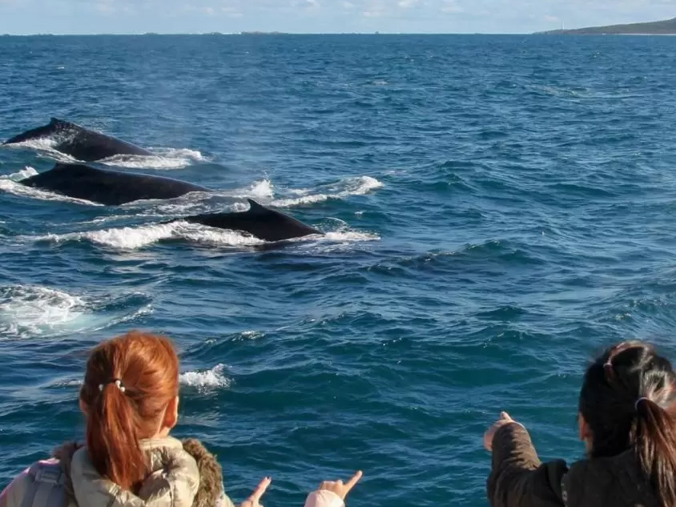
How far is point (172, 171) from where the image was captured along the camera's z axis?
110 ft

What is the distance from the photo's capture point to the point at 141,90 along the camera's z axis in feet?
232

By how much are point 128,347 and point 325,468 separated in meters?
7.73

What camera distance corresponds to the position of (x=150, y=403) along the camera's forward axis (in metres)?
3.67

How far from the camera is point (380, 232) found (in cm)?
2436

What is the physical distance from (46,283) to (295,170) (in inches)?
652

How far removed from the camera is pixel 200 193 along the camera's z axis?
92.4ft

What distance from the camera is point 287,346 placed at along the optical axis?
605 inches

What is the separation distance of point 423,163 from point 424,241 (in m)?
14.6

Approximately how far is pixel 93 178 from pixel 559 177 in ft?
49.6

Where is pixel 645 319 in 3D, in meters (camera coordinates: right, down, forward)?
(4.93, 1.07, 16.97)

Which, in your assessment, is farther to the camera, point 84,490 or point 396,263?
point 396,263

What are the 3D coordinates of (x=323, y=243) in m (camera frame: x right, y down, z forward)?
(-0.32, -0.20, 22.40)

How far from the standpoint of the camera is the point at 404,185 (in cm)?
3207

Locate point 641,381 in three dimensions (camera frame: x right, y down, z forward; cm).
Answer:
(109, 46, 378)

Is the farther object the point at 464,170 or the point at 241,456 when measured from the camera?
the point at 464,170

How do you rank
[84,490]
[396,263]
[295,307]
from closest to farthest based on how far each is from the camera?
1. [84,490]
2. [295,307]
3. [396,263]

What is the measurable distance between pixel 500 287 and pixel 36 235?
10667 millimetres

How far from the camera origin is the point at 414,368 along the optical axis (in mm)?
14564

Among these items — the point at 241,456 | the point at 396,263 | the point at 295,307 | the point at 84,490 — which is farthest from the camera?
the point at 396,263

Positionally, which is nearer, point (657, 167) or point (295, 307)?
point (295, 307)

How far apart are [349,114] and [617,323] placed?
41633 millimetres

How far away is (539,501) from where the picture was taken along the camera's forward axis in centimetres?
385
